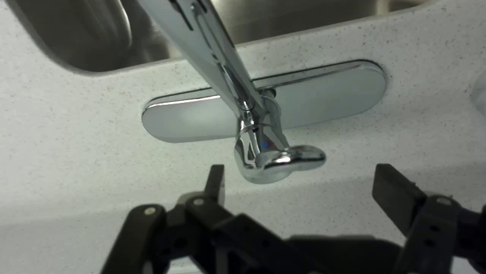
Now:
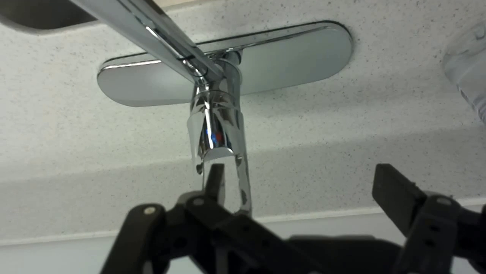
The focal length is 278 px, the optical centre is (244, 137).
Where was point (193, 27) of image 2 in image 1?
hidden
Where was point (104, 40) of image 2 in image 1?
[153, 80]
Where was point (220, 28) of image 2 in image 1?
[261, 68]
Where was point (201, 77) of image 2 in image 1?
[248, 111]
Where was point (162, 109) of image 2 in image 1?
[198, 145]
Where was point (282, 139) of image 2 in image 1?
[313, 175]
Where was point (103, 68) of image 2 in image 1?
[148, 106]
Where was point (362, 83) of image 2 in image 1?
[394, 118]
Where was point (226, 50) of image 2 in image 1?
[265, 88]
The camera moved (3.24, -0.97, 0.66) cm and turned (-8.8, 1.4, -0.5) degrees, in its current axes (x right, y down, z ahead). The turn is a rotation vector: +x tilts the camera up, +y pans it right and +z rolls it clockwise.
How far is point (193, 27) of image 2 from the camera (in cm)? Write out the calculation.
Same point in image 1: hidden, so can't triangulate
Depth ~ 25.1 cm
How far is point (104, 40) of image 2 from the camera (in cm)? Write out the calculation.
Same point in image 1: (153, 80)
Lens distortion: small
With the camera's turn undone = (153, 80) rotated by (8.8, -1.4, 0.5) degrees = (142, 32)
Parallax in x = 142 - 104 = 38 px
Pixels from centre = 142 - 244 = -102 px
Depth = (focal length * move right - pixels from centre * move ahead) / parallax = (278 * 3.24 - (-102) * 0.66) / 38 = (900.72 - (-67.32)) / 38 = 968.04 / 38 = 25.5 cm
